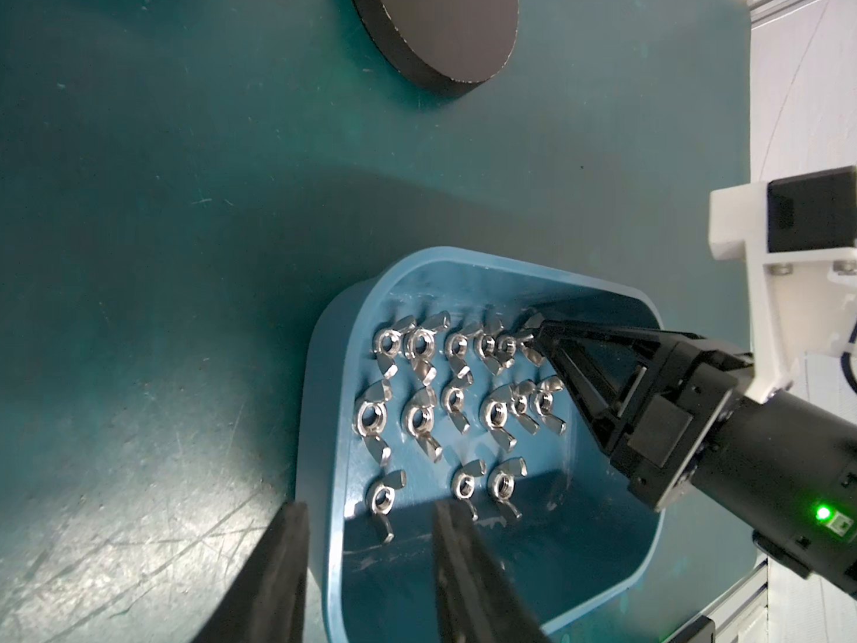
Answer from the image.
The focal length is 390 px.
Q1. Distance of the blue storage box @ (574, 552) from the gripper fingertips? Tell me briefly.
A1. Around 215 mm, I'd say.

